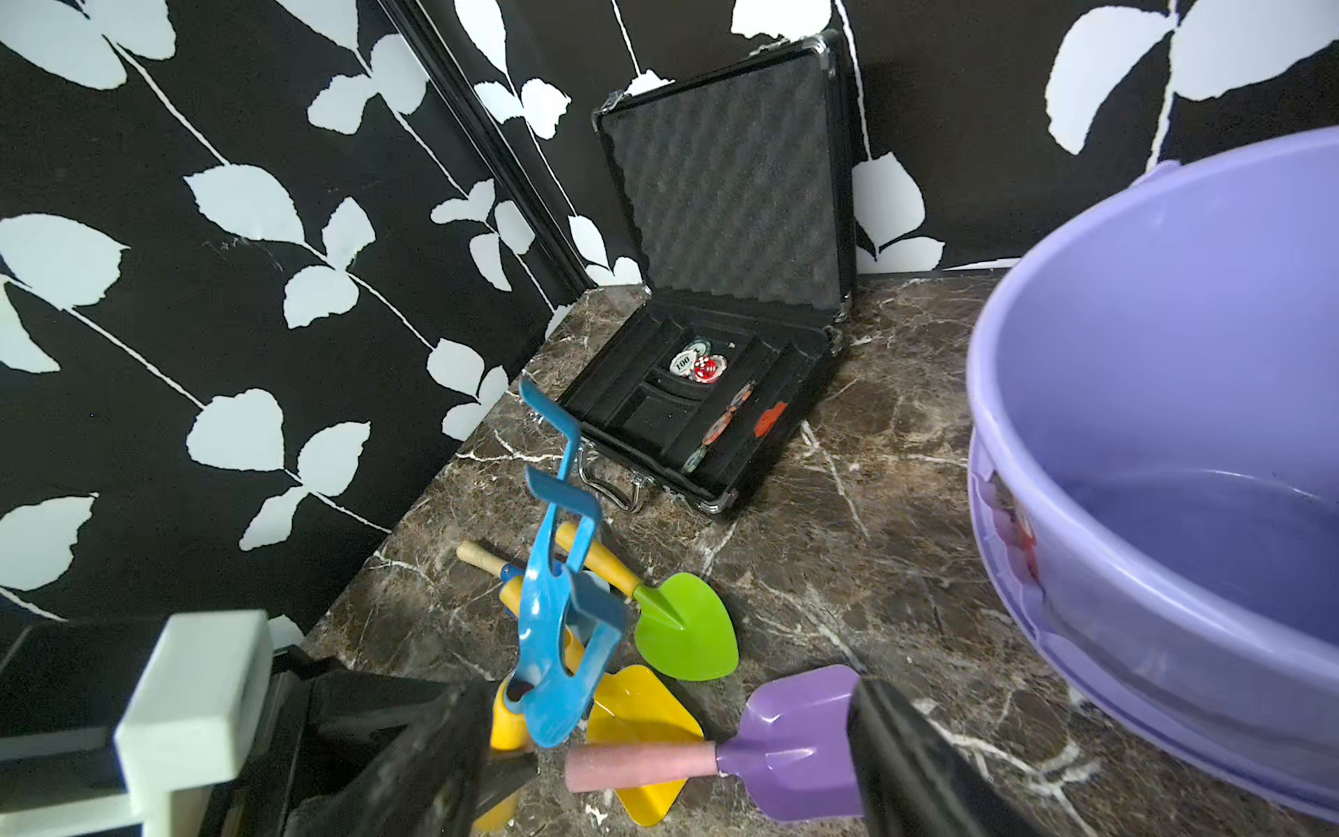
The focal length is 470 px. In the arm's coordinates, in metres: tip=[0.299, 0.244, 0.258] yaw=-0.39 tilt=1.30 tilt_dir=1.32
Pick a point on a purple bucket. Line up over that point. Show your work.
Purple bucket: pixel (1155, 353)
Spot straight below the gripper: below the picture
Error right in the picture ≈ 0.205 m
Error up in the picture ≈ 0.163 m
Picture right, in the arm's axes = (cos(yaw), sin(yaw)) = (cos(-0.39), sin(-0.39)) = (0.925, -0.380)
Picture up, in the arm's axes = (-sin(yaw), cos(yaw)) = (0.380, 0.925)
Move = error right · picture right + error up · picture up = 0.205 · (0.925, -0.380) + 0.163 · (0.380, 0.925) = (0.252, 0.073) m
Target = tip + move = (0.299, 0.244) + (0.252, 0.073) = (0.551, 0.317) m
Length of the move = √(0.252² + 0.073²) = 0.262 m
Already lined up (within 0.02 m)? 0.262 ≥ 0.02, so no
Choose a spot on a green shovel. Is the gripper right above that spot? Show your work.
Green shovel: pixel (685, 632)
Spot straight below the gripper: below the picture
Error right in the picture ≈ -0.103 m
Error up in the picture ≈ 0.130 m
Picture right, in the arm's axes = (cos(yaw), sin(yaw)) = (cos(-0.39), sin(-0.39)) = (0.925, -0.380)
Picture up, in the arm's axes = (-sin(yaw), cos(yaw)) = (0.380, 0.925)
Move = error right · picture right + error up · picture up = -0.103 · (0.925, -0.380) + 0.130 · (0.380, 0.925) = (-0.046, 0.159) m
Target = tip + move = (0.299, 0.244) + (-0.046, 0.159) = (0.253, 0.403) m
Length of the move = √((-0.046)² + 0.159²) = 0.166 m
Lined up (within 0.02 m)? 0.166 ≥ 0.02, so no
